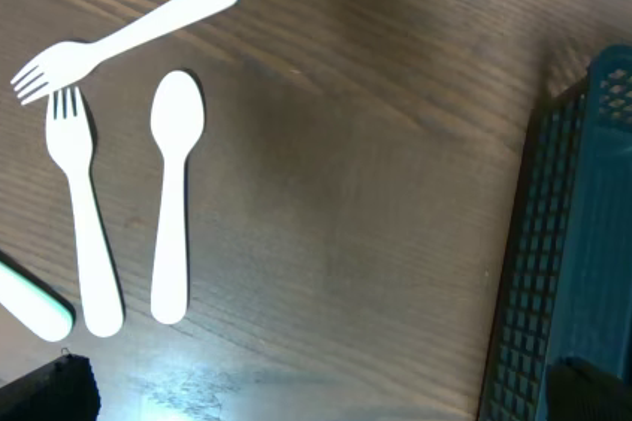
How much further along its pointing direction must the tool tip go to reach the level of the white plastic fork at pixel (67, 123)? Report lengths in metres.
0.231

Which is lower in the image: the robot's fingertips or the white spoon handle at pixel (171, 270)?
the robot's fingertips

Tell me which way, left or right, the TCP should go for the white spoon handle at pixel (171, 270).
left

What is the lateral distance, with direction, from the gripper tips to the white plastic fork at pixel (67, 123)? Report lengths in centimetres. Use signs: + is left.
+15.8

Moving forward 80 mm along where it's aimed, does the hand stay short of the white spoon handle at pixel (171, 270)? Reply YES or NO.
YES

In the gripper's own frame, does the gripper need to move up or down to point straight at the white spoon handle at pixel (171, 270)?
down

